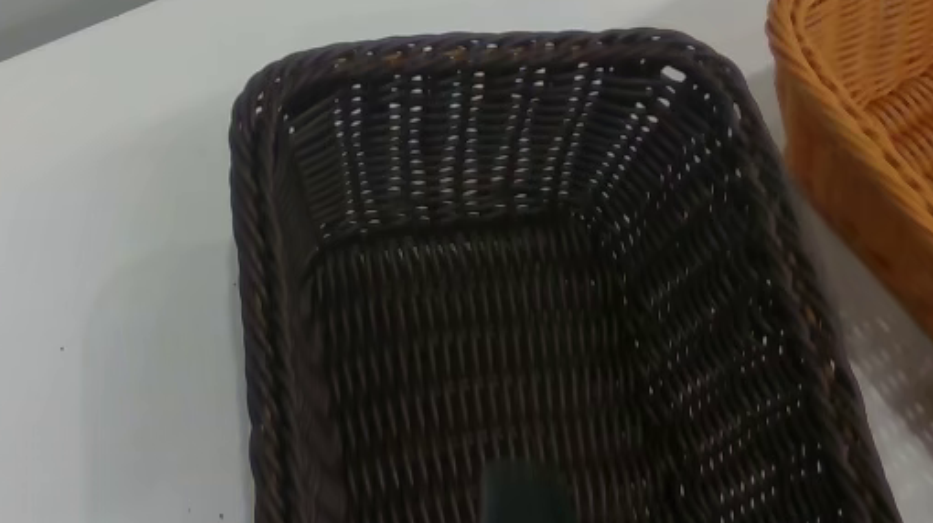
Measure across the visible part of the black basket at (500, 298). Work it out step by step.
Real span ≈ 20.8 cm
Edge pixels: (248, 407), (850, 364)
Span in the image = √((850 − 248)² + (407 − 364)²) = 604 px
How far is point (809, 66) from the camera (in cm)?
46.1
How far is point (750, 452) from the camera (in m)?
0.420
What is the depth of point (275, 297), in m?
0.401
